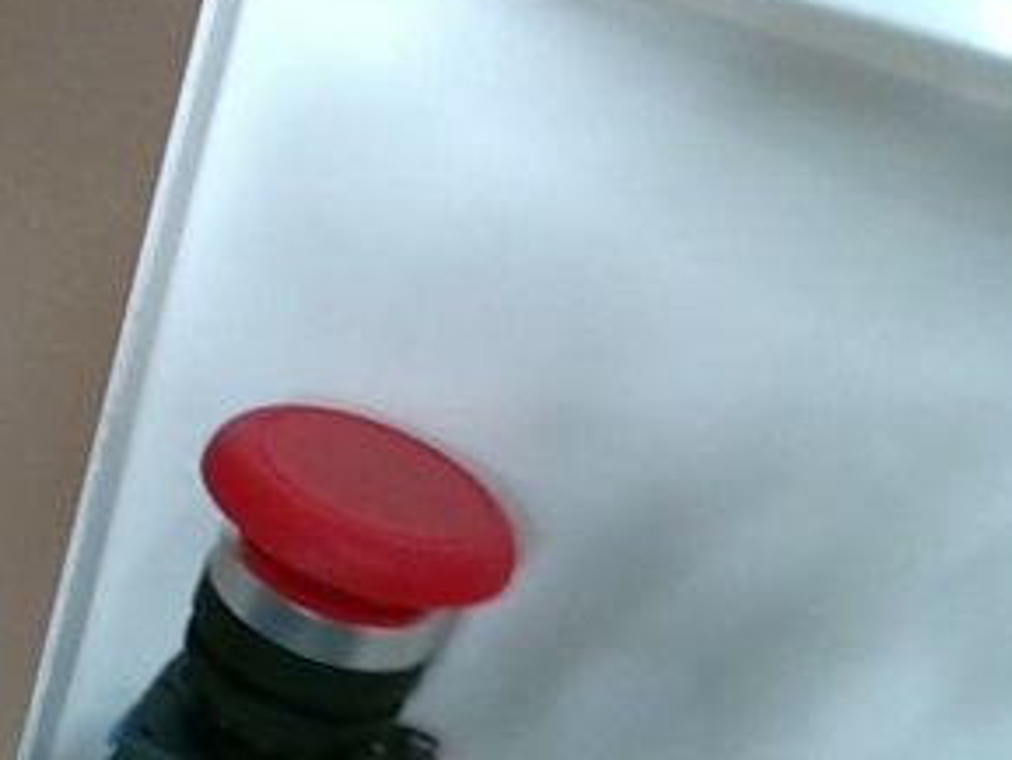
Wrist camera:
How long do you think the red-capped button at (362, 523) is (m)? 0.038 metres
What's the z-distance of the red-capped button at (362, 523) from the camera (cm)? 15.2 centimetres
